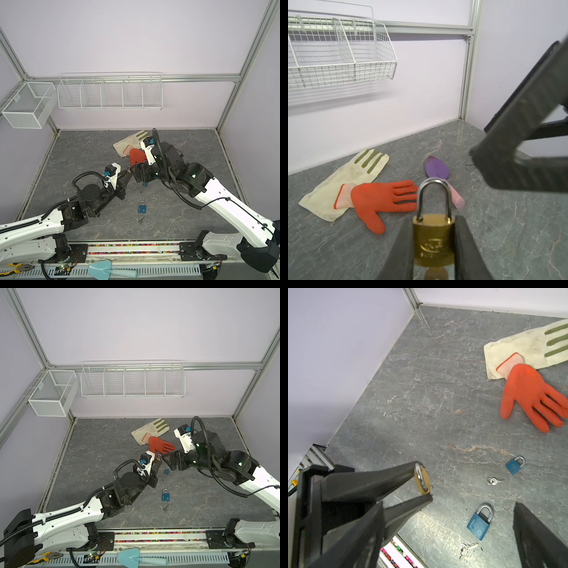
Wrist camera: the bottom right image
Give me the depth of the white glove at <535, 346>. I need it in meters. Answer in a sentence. The white glove at <535, 346> is at a depth of 0.392 m.
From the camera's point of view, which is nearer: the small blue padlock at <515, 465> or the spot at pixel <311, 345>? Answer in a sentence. Measured from the camera, the closer of the small blue padlock at <515, 465> and the spot at pixel <311, 345> is the small blue padlock at <515, 465>.
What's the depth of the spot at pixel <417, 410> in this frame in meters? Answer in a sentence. The spot at pixel <417, 410> sits 0.521 m from the camera.
